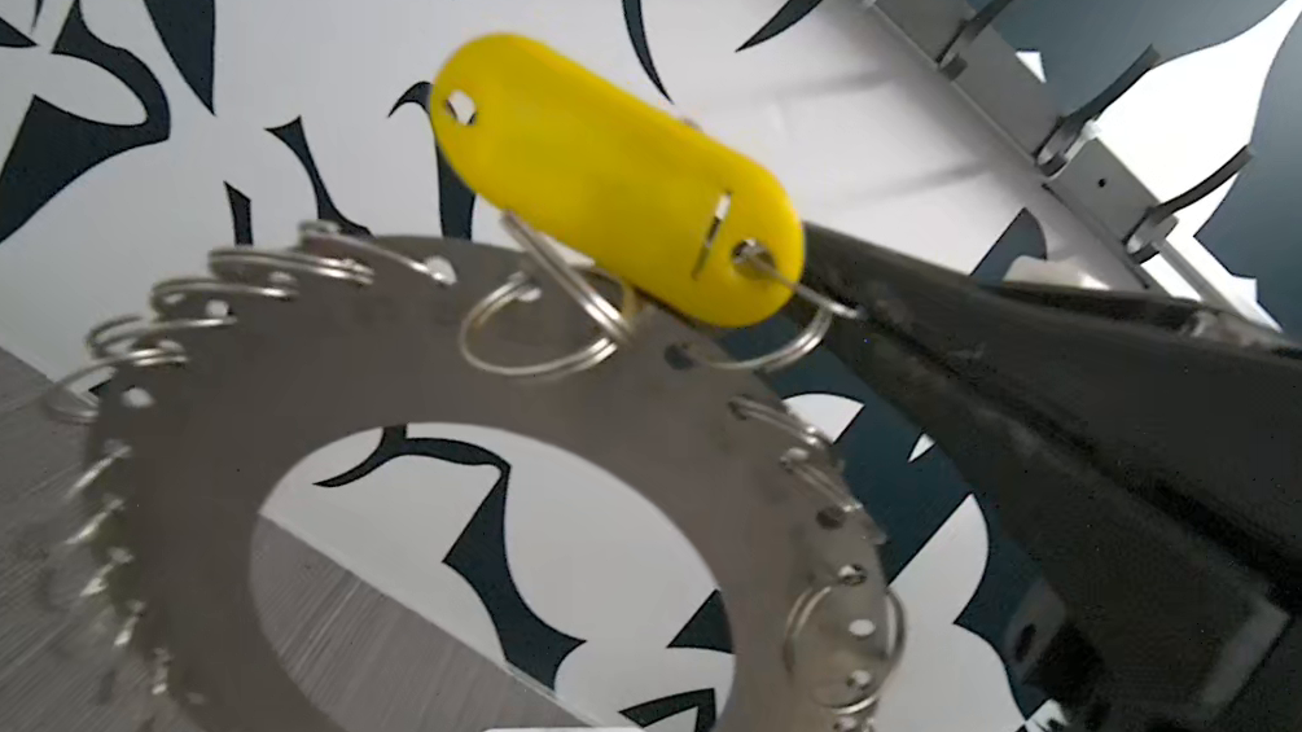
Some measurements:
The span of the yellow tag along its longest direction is 5 cm.
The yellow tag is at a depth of 10 cm.
